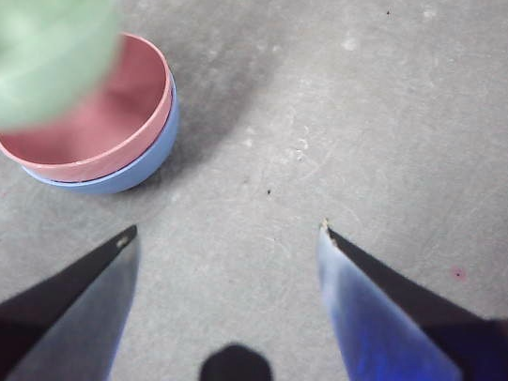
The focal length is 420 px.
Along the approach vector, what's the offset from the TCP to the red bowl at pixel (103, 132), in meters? approximately 0.291 meters
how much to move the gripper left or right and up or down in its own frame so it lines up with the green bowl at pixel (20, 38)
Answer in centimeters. left: 16.8 centimeters; up: 3.5 centimeters
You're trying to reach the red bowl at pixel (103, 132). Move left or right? left
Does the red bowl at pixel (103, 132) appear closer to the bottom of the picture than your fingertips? no
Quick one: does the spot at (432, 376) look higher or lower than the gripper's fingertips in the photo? lower
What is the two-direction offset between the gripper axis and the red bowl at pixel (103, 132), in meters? left: 0.126 meters; down: 0.062 meters
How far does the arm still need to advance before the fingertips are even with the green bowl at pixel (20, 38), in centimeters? approximately 24.0 centimeters
